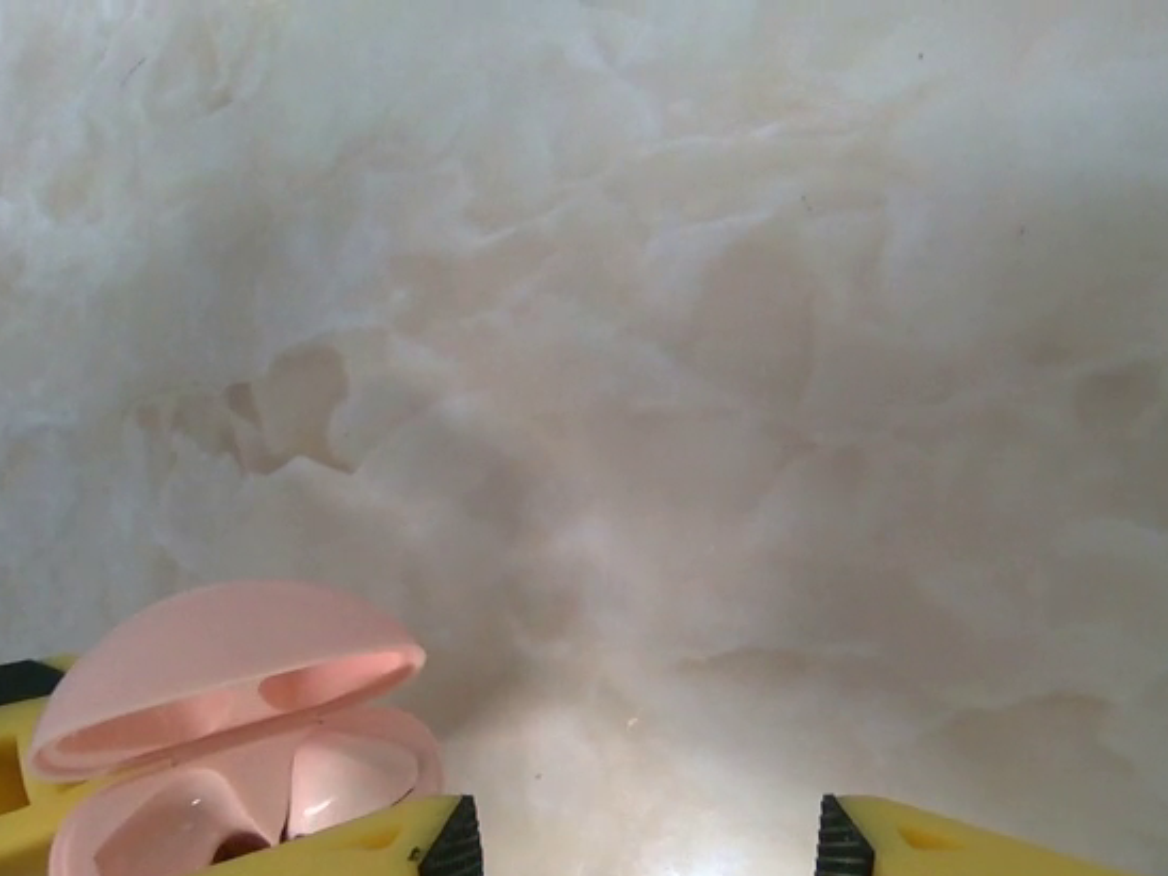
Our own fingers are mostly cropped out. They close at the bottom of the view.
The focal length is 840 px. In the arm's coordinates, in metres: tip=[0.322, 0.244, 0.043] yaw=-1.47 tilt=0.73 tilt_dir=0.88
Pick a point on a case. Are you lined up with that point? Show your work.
Case: at (222, 747)
Going straight down, the gripper lands at: (770, 772)
Error right in the picture ~ -0.058 m
Error up in the picture ~ 0.006 m
Picture right, in the arm's axes = (cos(yaw), sin(yaw)) = (cos(-1.47), sin(-1.47)) = (0.101, -0.995)
Picture up, in the arm's axes = (-sin(yaw), cos(yaw)) = (0.995, 0.101)
Move = error right * picture right + error up * picture up = -0.058 * (0.101, -0.995) + 0.006 * (0.995, 0.101) = (0.000, 0.058) m
New position = tip + move = (0.322, 0.244) + (0.000, 0.058) = (0.322, 0.302) m
Length of the move = sqrt(0.000**2 + 0.058**2) = 0.058 m
Lined up (within 0.02 m)? 0.058 >= 0.02, so no
